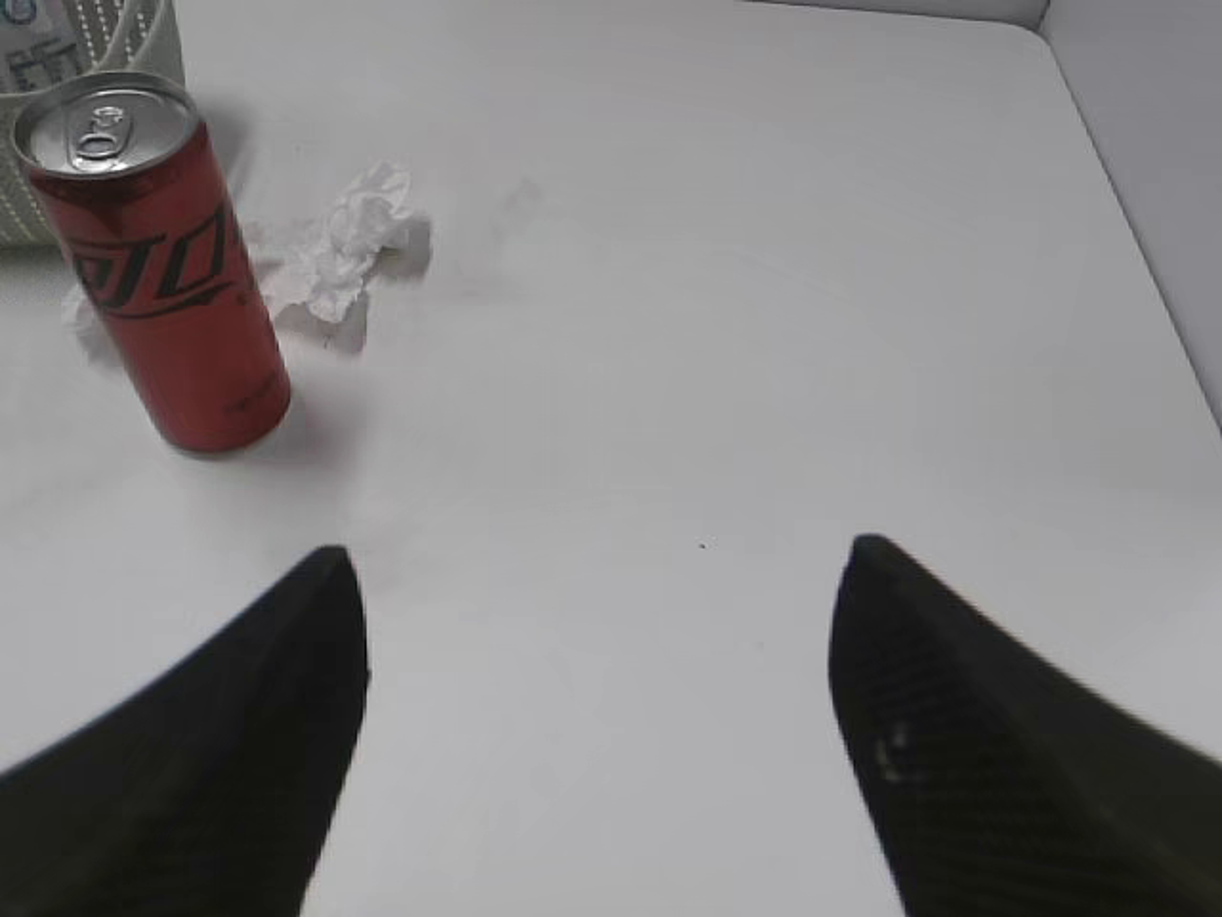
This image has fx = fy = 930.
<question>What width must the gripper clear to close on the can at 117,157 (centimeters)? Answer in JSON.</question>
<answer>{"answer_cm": 5.3}</answer>
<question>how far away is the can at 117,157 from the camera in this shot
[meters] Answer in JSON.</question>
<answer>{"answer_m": 0.282}</answer>
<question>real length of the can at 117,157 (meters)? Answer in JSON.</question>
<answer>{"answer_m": 0.144}</answer>
